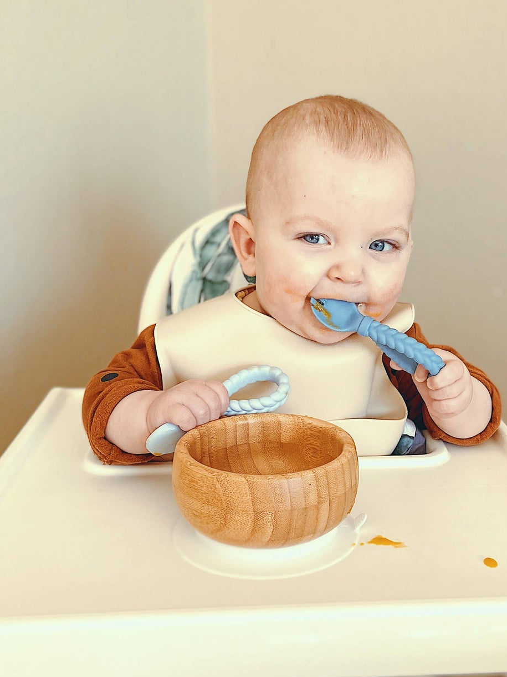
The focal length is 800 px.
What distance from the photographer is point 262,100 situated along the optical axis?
1441 mm

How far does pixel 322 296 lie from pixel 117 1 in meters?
0.74

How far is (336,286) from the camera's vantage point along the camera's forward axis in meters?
0.75

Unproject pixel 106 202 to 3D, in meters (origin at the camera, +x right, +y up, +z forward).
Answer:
(-0.23, 0.21, 1.29)

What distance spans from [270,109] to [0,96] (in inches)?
20.0

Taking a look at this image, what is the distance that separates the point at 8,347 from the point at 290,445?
63cm

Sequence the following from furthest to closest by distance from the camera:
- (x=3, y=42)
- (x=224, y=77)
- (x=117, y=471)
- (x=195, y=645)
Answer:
(x=224, y=77) → (x=3, y=42) → (x=117, y=471) → (x=195, y=645)

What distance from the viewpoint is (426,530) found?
23.6 inches

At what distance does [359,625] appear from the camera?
1.59ft

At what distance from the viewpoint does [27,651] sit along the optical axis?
19.3 inches

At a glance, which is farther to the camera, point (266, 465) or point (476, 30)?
point (476, 30)

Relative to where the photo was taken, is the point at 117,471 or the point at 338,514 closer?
the point at 338,514

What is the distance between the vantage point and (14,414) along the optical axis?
46.0 inches

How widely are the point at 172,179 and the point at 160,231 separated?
0.31 feet

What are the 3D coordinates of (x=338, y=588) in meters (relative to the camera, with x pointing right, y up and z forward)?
(0.06, -0.17, 0.52)

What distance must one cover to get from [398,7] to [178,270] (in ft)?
1.95

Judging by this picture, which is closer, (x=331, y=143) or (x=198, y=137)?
(x=331, y=143)

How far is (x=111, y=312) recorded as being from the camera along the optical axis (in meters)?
1.35

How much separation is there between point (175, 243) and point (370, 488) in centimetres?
47

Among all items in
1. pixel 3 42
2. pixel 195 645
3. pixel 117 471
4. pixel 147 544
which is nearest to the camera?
pixel 195 645

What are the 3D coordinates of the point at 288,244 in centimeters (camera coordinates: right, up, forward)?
(3, 9, 77)

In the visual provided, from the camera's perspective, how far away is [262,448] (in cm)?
64

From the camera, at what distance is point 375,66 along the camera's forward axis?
1.31 meters
